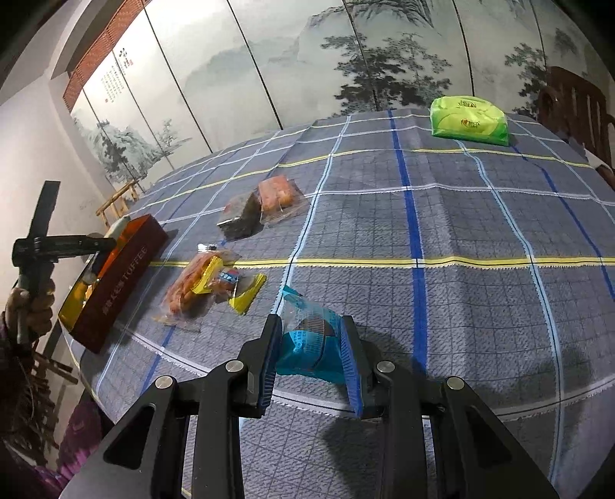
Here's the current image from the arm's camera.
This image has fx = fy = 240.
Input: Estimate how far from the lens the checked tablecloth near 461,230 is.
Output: 172 mm.
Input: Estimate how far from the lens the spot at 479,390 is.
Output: 92 mm.
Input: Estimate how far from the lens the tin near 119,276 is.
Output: 258 mm.
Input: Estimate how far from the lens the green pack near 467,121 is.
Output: 256 mm.
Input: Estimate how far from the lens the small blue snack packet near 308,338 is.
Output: 102 mm.
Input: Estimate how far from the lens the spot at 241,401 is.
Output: 64 mm.
